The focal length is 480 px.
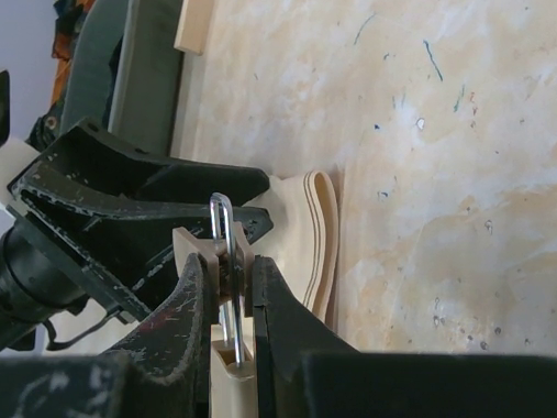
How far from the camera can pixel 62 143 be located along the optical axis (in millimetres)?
266

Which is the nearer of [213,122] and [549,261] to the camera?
[549,261]

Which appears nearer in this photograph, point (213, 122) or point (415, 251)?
point (415, 251)

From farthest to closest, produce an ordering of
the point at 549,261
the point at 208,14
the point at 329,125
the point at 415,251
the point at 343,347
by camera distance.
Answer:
the point at 208,14 → the point at 329,125 → the point at 415,251 → the point at 549,261 → the point at 343,347

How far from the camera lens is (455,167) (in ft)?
0.628

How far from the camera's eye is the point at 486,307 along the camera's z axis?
17.3 cm

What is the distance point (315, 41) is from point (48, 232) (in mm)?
184

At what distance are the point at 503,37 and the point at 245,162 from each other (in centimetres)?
18.2

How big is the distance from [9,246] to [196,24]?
250mm

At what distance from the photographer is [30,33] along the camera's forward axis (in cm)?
82.0

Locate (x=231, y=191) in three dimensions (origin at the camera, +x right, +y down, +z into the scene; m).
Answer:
(-0.029, -0.010, 0.287)

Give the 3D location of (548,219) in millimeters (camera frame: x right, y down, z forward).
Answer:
(89, 3, 160)

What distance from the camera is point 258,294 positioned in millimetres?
109

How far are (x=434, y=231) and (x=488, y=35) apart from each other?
0.262 ft

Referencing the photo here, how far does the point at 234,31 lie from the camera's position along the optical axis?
1.229 feet

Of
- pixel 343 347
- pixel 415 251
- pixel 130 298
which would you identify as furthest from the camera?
pixel 130 298

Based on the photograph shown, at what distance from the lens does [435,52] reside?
0.685 feet

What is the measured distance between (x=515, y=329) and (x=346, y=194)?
10.1cm

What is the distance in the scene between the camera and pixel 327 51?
27.1cm

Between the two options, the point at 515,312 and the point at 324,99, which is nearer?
the point at 515,312

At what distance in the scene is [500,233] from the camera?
0.566 ft

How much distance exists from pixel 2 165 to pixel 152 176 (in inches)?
3.16

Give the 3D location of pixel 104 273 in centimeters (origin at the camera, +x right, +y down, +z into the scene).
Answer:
(-8.6, 3.2, 23.2)
